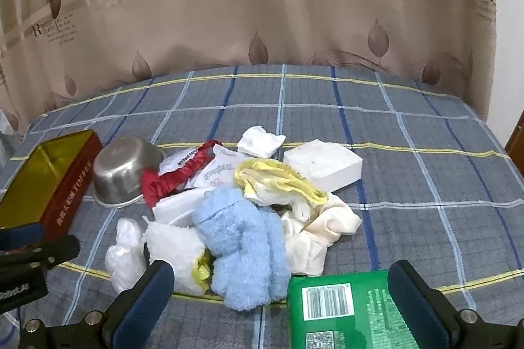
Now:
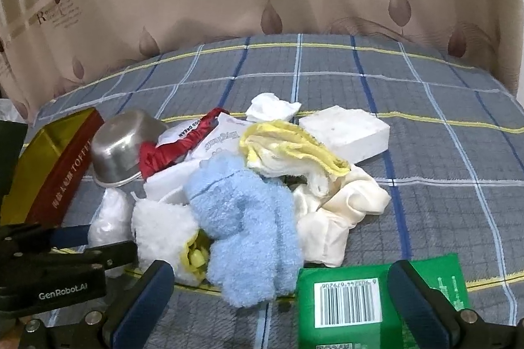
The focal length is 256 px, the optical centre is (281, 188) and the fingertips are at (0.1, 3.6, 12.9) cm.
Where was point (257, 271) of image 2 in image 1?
[255, 282]
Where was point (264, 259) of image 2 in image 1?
[261, 271]
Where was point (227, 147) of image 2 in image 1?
[224, 178]
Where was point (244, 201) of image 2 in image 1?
[243, 226]
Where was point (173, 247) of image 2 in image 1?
[185, 263]
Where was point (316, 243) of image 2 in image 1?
[300, 259]
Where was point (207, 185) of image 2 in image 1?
[214, 213]
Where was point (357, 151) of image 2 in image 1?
[334, 181]
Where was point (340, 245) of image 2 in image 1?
[320, 261]
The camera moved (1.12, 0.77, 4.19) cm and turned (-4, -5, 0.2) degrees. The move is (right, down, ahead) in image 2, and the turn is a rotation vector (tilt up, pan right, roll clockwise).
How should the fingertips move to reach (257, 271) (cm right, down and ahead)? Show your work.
Same point in image 1: (255, 282)
Lens distortion: small
With the camera's turn undone = (255, 282) rotated by (4, 5, -0.2) degrees = (278, 262)
Disparity in x = 278 - 257 = 21 px
Pixels from centre = 278 - 281 = -3 px
Depth = (focal length * move right - pixels from centre * move ahead) / disparity = (256 * 1.12 - (-3) * 4.19) / 21 = (286.72 - (-12.57)) / 21 = 299.29 / 21 = 14.3 cm
Right of the camera: about -1.4 cm
Down from the camera: about 4.8 cm
From the fingertips = (right, down, depth) - fingertips = (-1.4, 4.8, 14.3) - (0.1, 3.6, 12.9) = (-1.5, 1.2, 1.4) cm
Would closing now pinch that exact spot? maybe
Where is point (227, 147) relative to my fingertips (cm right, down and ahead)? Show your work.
Same point in image 1: (224, 178)
Lens distortion: small
With the camera's turn undone = (224, 178) rotated by (4, 5, -0.2) degrees = (247, 160)
Disparity in x = 247 - 227 = 20 px
Pixels from centre = 247 - 281 = -34 px
Depth = (focal length * move right - pixels from centre * move ahead) / disparity = (256 * 1.12 - (-34) * 4.19) / 20 = (286.72 - (-142.46)) / 20 = 429.18 / 20 = 21.5 cm
Right of the camera = (x - centre x) * depth / focal length = (227 - 281) * 21.5 / 256 = -4.5 cm
Down from the camera = (y - centre y) * depth / focal length = (147 - 188) * 21.5 / 256 = -3.4 cm
From the fingertips = (right, down, depth) - fingertips = (-4.5, -3.4, 21.5) - (0.1, 3.6, 12.9) = (-4.6, -7.0, 8.6) cm
Would closing now pinch that exact spot? no
